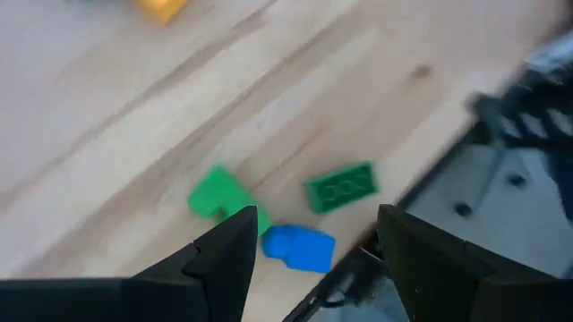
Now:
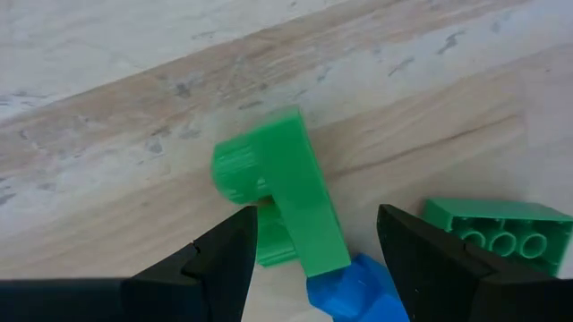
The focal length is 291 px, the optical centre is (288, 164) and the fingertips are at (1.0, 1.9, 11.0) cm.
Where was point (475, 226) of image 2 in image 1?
[329, 183]
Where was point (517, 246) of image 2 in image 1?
[355, 186]
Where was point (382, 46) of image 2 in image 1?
[248, 119]
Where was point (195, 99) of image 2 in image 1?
[169, 178]
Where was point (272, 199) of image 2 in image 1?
[224, 211]
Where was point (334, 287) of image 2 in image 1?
[270, 241]
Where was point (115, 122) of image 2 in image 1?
[131, 205]
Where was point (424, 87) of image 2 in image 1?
[276, 129]
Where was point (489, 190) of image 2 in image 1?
[334, 164]
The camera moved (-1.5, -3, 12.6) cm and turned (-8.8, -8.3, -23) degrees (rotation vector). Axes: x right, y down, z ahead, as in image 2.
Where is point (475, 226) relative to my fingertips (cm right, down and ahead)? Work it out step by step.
In image 1: (329, 183)
Lens distortion: small
With the camera's turn undone = (329, 183) rotated by (8.8, 8.3, 23) degrees = (370, 163)
Shift in x = 370 - 475 = -105 px
Pixels from centre = 370 - 288 = 82 px
Depth = (focal length * move right - pixels from centre * move ahead) / shift = (291 * (-1.5) - 82 * 12.6) / (-105) = (-436.5 - 1033.2) / (-105) = -1469.7 / (-105) = 14.0 cm
Right of the camera ≈ 9.1 cm
Down from the camera ≈ 3.1 cm
Offset = (right, down, depth) - fingertips = (9.1, 3.1, 14.0) - (1.0, 1.9, 11.0) = (8.1, 1.2, 3.0) cm
Between the fingers? no
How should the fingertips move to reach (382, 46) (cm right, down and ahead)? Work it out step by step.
In image 1: (248, 119)
Lens distortion: small
With the camera's turn undone = (248, 119) rotated by (8.8, 8.3, 23) degrees = (319, 69)
Shift in x = 319 - 382 = -63 px
Pixels from centre = 319 - 288 = 31 px
Depth = (focal length * move right - pixels from centre * move ahead) / shift = (291 * (-1.5) - 31 * 12.6) / (-63) = (-436.5 - 390.6) / (-63) = -827.1 / (-63) = 13.1 cm
Right of the camera = (x - centre x) * depth / focal length = (382 - 288) * 13.1 / 291 = 4.2 cm
Down from the camera = (y - centre y) * depth / focal length = (46 - 164) * 13.1 / 291 = -5.3 cm
Offset = (right, down, depth) - fingertips = (4.2, -5.3, 13.1) - (1.0, 1.9, 11.0) = (3.2, -7.2, 2.1) cm
Between the fingers? no
